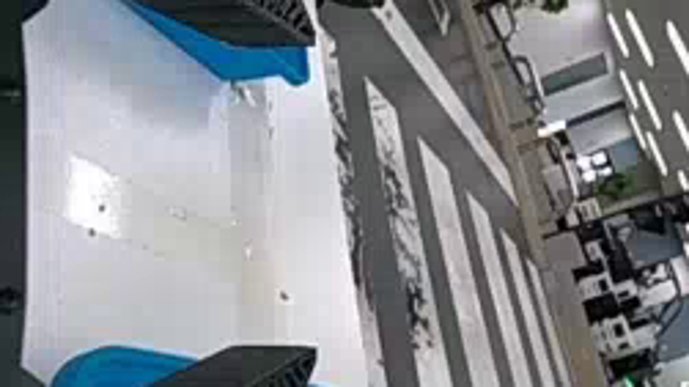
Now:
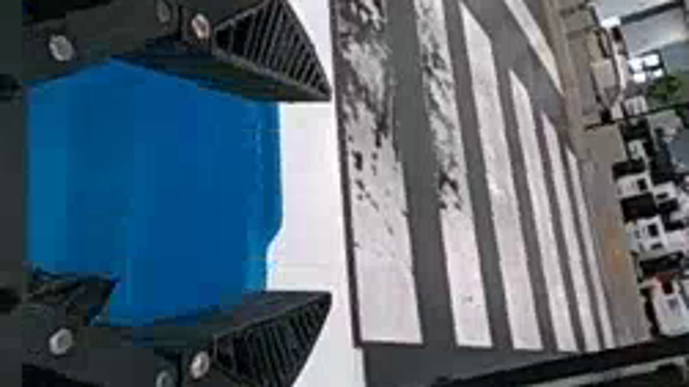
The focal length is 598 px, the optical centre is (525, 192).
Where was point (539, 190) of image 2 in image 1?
[505, 310]
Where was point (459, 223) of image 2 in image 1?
[433, 361]
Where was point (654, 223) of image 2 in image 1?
[619, 322]
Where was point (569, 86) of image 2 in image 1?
[524, 200]
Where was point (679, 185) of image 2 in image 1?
[638, 281]
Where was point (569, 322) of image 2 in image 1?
out of view
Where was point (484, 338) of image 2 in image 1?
out of view
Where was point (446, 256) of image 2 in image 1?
out of view
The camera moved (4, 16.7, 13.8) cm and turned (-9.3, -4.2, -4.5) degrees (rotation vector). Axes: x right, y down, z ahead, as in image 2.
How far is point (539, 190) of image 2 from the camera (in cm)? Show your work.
Match in image 1: (505, 310)
Lens distortion: small
Without the rotation = (505, 310) rotated by (9.3, 4.2, 4.5) degrees = (544, 211)
Shift in y = 211 − 190 = 21 px
Pixels from centre = 211 − 192 = 19 px
Depth = (focal length × move down − pixels from centre × move ahead) ÷ shift = (598 × 16.7 − 19 × 13.8) ÷ 21 = (9986.6 − 262.2) ÷ 21 = 9724.4 ÷ 21 = 463.1 cm
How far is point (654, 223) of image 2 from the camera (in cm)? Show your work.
Match in image 1: (619, 322)
Lens distortion: small
Without the rotation = (619, 322) rotated by (9.3, 4.2, 4.5) degrees = (655, 233)
Shift in y = 233 − 223 = 10 px
Pixels from centre = 233 − 192 = 41 px
Depth = (focal length × move down − pixels from centre × move ahead) ÷ shift = (598 × 16.7 − 41 × 13.8) ÷ 10 = (9986.6 − 565.8) ÷ 10 = 9420.8 ÷ 10 = 942.1 cm
